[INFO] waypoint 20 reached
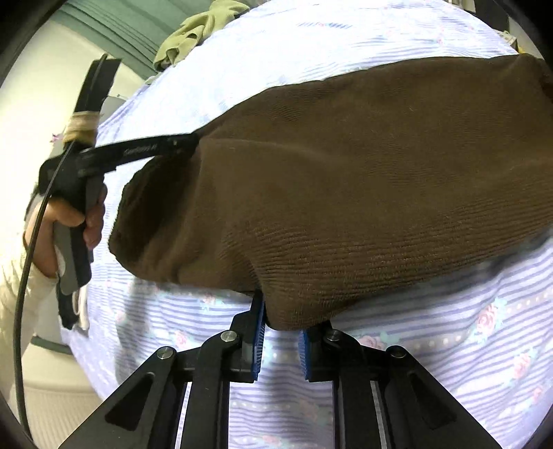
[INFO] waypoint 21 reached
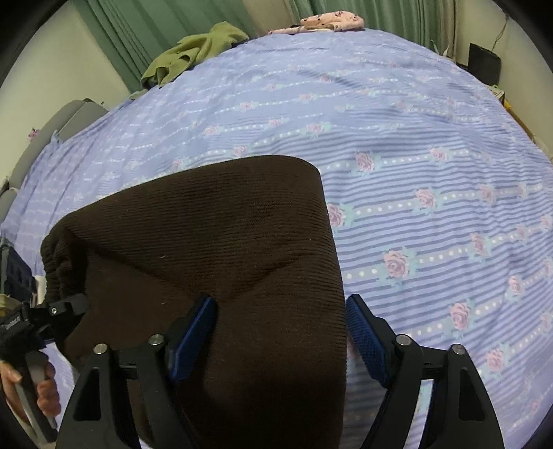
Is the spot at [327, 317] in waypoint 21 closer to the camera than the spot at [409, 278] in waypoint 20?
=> no
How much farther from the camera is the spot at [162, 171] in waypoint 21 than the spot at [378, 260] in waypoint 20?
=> 6.4 inches
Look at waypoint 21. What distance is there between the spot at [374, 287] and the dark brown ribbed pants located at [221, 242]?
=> 4.0 inches
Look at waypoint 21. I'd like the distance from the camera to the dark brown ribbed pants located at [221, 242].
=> 4.8 inches
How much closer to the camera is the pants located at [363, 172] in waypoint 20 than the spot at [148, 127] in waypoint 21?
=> 9.2 inches
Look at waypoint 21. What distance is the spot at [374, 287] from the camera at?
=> 5.0 inches
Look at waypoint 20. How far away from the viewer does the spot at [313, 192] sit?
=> 4.5 inches
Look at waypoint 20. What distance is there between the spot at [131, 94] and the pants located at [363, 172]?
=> 100.5 inches
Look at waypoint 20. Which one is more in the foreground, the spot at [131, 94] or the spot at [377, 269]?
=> the spot at [377, 269]
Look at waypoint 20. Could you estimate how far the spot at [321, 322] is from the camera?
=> 3.5 inches
